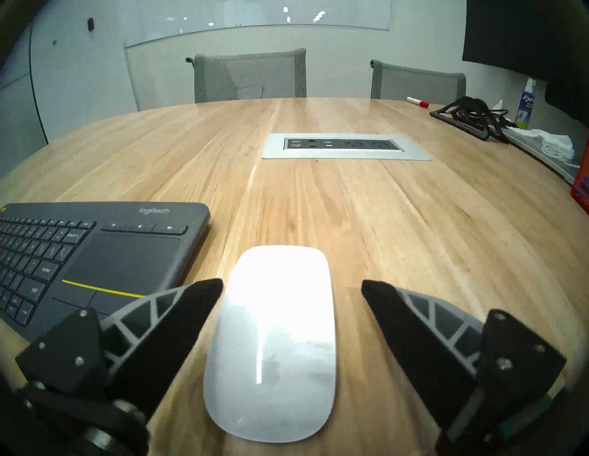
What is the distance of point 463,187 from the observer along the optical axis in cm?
24.3

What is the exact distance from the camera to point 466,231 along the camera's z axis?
181 millimetres

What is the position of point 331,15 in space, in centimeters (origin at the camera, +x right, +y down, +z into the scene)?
(38.5, -199.7, 184.6)

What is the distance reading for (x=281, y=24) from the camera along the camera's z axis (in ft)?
6.290

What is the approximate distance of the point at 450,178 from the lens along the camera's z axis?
0.264m

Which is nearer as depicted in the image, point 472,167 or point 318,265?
point 318,265

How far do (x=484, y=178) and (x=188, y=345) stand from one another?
37.0 centimetres

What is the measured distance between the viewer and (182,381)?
0.095 meters

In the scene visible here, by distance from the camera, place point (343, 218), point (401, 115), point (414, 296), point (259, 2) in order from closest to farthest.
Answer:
point (414, 296), point (343, 218), point (401, 115), point (259, 2)

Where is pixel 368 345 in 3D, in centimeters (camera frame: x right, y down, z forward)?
(4.0, 6.4, 11.0)

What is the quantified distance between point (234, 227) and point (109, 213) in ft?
0.358

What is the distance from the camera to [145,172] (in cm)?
28.8

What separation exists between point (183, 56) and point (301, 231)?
2.850 m

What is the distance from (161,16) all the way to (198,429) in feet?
10.229

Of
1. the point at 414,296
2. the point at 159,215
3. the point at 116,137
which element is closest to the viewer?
the point at 414,296

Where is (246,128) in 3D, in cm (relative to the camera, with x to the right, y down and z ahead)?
(-9.2, -19.4, 44.7)

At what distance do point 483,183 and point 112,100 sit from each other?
2.773 meters

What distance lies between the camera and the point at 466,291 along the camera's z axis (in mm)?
132

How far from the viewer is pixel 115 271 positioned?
0.129 meters

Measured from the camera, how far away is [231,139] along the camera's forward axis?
15.28 inches

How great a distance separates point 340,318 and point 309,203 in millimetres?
119

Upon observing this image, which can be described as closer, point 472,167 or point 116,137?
point 472,167

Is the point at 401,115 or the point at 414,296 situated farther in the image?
the point at 401,115
